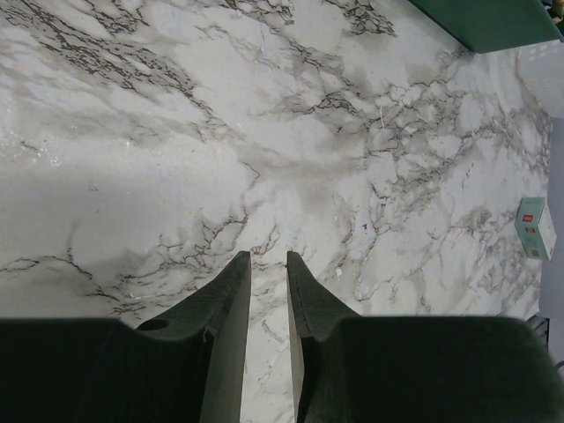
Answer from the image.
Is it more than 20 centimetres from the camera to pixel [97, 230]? no
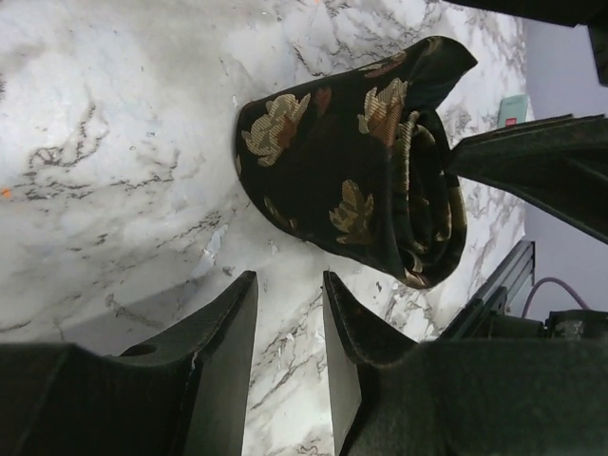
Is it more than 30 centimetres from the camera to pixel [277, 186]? no
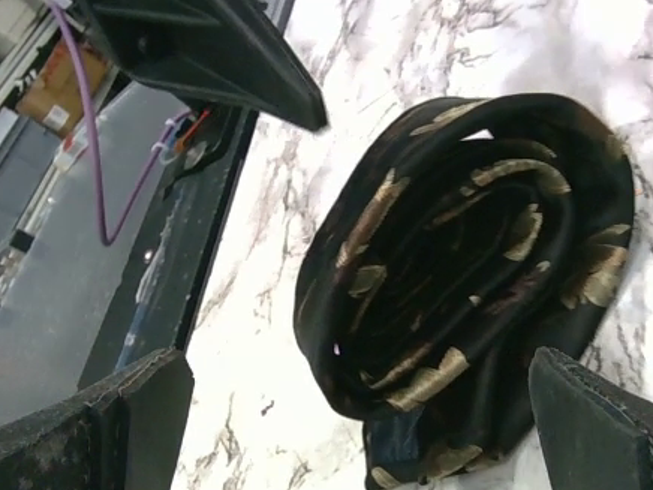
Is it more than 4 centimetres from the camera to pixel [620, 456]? yes
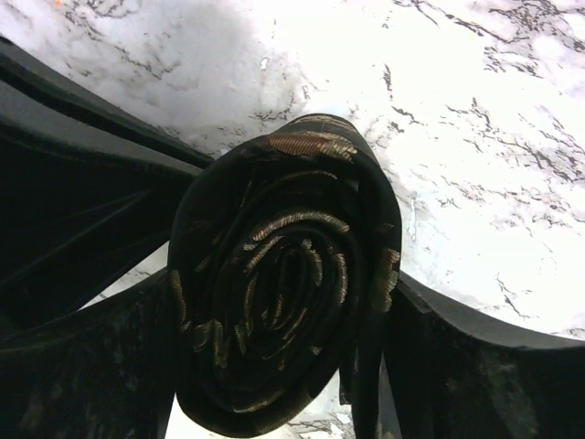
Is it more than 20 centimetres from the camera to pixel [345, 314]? no
